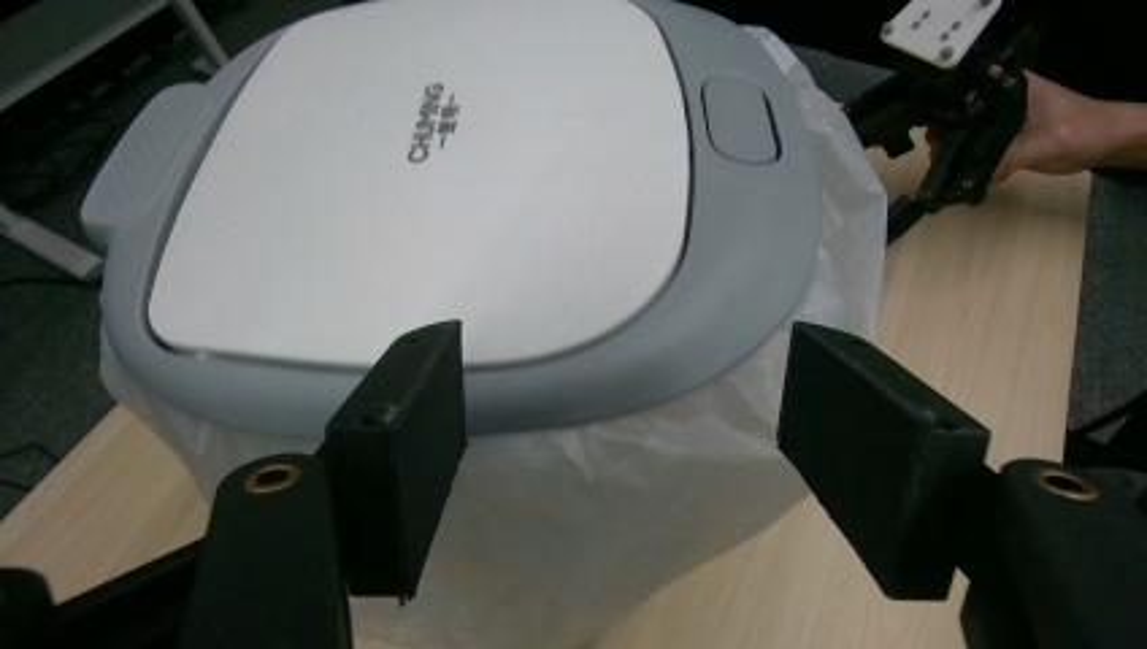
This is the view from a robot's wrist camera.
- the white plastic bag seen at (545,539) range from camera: 0.15 m
